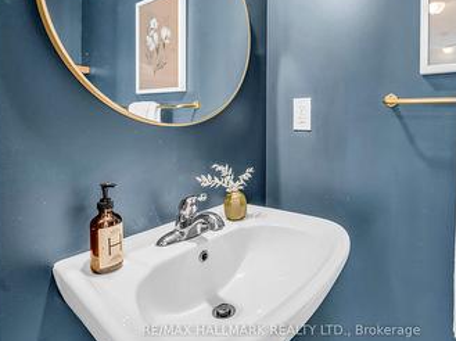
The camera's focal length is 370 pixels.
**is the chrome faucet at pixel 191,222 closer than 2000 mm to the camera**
yes

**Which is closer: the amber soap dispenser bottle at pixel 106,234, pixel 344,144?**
the amber soap dispenser bottle at pixel 106,234

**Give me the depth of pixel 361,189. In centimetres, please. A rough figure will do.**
107 cm

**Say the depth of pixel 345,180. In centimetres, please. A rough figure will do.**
109 cm

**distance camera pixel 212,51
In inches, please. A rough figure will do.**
41 in

